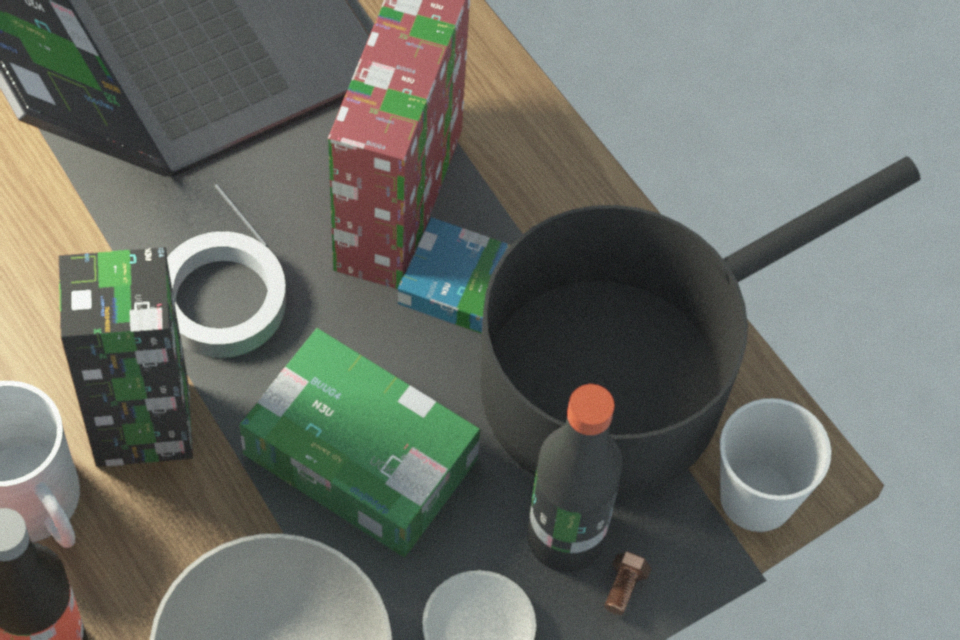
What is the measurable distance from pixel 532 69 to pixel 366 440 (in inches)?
16.08

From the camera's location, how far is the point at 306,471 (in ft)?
5.470

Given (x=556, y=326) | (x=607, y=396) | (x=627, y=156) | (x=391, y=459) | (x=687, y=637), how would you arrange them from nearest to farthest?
(x=607, y=396)
(x=391, y=459)
(x=556, y=326)
(x=687, y=637)
(x=627, y=156)

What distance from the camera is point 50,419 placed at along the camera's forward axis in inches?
65.00

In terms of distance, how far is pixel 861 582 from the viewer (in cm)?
263.1

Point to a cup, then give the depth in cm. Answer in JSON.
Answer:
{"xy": [770, 462], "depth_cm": 172.6}

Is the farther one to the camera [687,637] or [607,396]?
[687,637]

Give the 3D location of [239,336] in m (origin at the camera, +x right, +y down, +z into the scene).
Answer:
(-0.190, 0.013, 1.745)

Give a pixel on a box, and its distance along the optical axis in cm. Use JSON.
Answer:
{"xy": [126, 355], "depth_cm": 155.6}

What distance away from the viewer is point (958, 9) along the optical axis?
3.037 metres

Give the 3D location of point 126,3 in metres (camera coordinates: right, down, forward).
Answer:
(-0.305, -0.273, 1.905)

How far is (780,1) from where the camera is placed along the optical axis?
303.1 centimetres

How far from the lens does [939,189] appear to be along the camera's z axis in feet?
9.506

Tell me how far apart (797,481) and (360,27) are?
55.0cm

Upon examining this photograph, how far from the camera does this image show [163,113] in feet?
6.082

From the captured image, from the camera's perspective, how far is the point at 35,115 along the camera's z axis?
5.482 ft

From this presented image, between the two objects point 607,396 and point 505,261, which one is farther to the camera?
point 505,261

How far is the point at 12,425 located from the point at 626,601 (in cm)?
48.5

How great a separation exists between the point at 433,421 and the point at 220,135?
1.108ft
